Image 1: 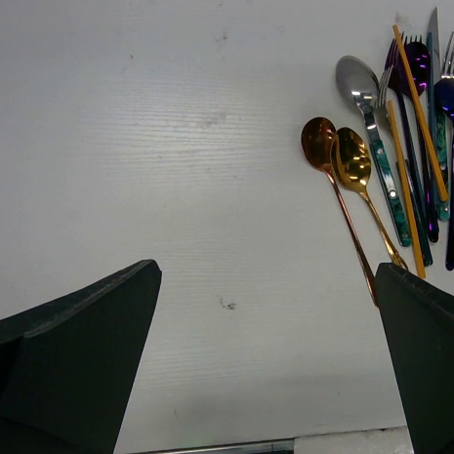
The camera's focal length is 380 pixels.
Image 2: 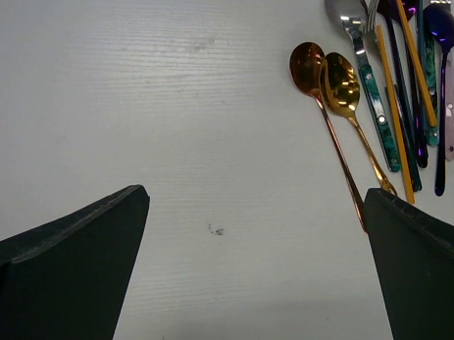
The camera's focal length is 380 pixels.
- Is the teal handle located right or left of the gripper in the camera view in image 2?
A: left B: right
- B
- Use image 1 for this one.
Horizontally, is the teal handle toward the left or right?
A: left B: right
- B
